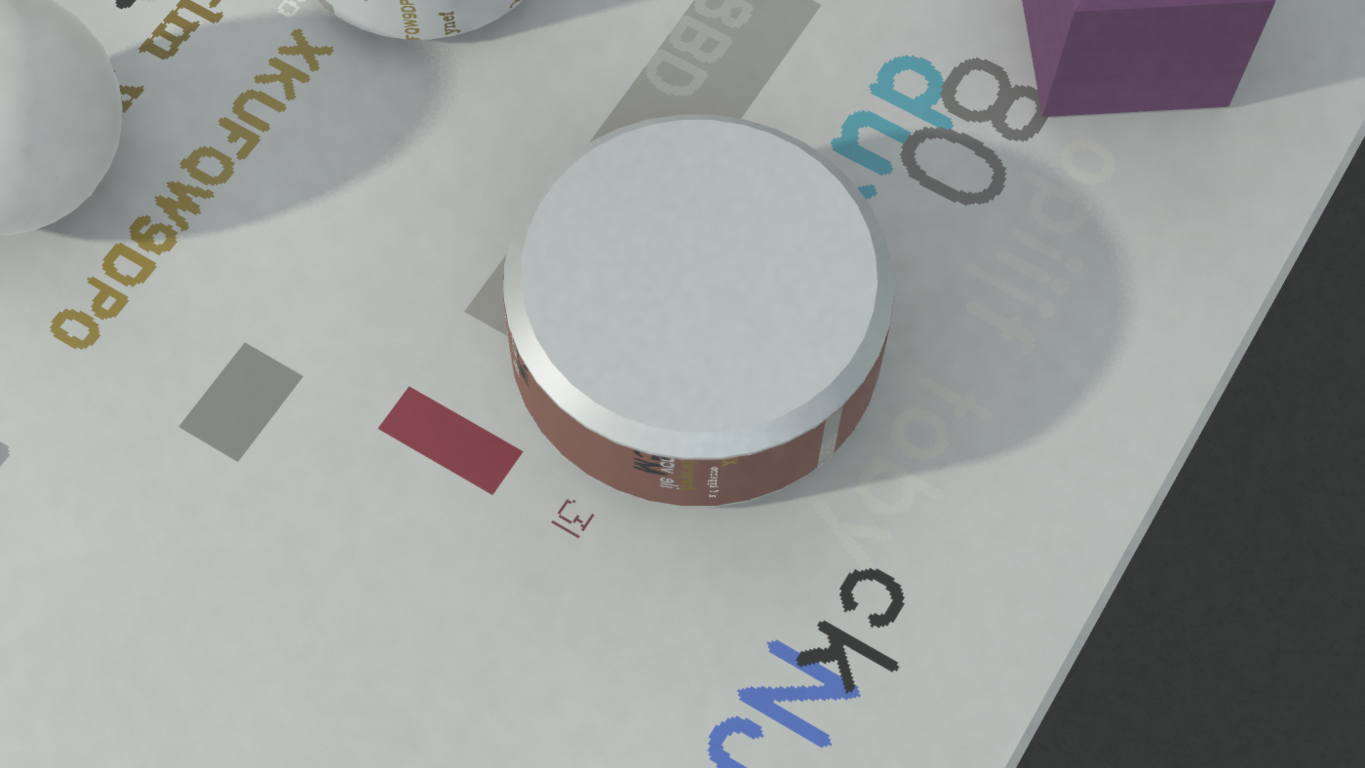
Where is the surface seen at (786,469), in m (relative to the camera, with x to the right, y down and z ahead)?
(0.022, 0.018, 0.469)

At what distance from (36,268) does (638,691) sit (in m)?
0.17

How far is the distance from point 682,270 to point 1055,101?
0.11 meters

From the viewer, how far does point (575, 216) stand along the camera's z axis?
0.47 meters

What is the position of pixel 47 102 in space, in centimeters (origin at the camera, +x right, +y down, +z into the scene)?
(-13.7, -6.1, 46.8)

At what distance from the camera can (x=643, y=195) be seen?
0.47 meters

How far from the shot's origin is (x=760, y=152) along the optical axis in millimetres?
480

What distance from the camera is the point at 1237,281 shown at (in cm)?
50.8

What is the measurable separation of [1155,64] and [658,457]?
15.7cm

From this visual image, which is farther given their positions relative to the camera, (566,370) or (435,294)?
(435,294)

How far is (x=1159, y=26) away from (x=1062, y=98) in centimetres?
3.3

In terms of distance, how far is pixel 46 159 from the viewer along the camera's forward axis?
1.546 feet

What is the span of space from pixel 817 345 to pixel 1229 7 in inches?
4.96

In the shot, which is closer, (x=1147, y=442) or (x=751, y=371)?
(x=751, y=371)

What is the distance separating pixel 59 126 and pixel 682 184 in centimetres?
13.6

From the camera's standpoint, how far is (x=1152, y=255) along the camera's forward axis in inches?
20.11

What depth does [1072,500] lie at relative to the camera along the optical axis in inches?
19.02

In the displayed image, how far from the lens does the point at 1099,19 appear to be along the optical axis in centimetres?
49.0

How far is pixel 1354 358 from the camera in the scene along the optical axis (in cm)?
128.0

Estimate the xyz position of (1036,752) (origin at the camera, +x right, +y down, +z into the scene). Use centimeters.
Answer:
(19.2, 20.0, 117.2)

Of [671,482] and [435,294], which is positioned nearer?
[671,482]
